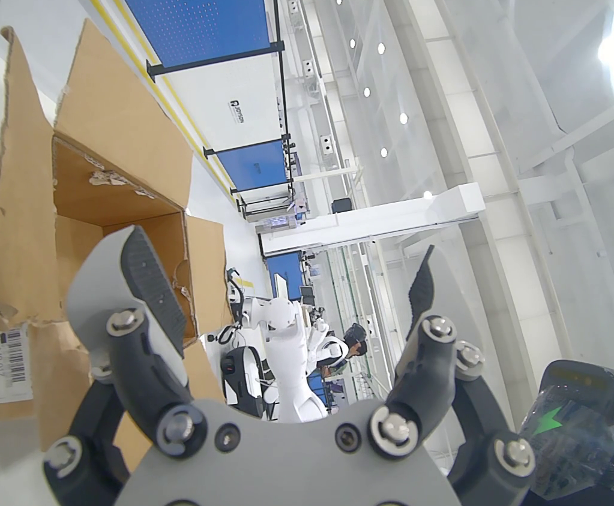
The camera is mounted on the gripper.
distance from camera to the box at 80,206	390 mm
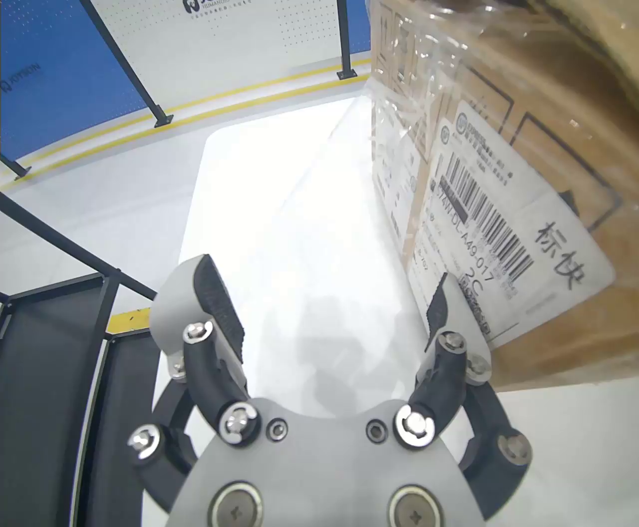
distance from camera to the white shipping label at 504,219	73 mm
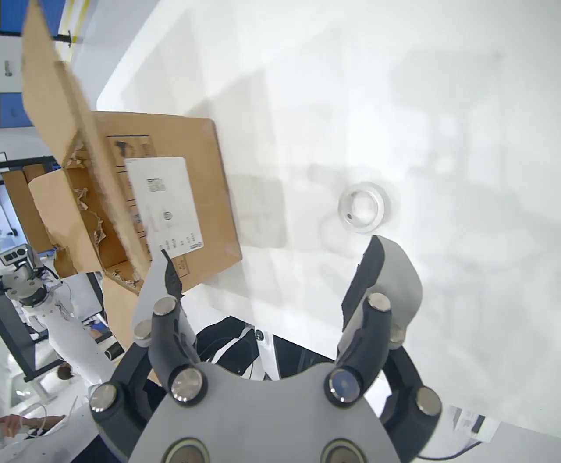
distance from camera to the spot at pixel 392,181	207 mm
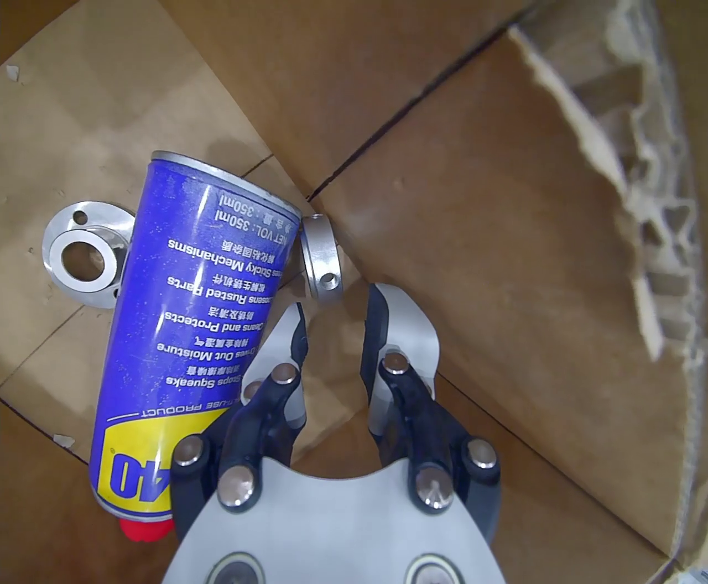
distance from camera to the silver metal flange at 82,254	132 mm
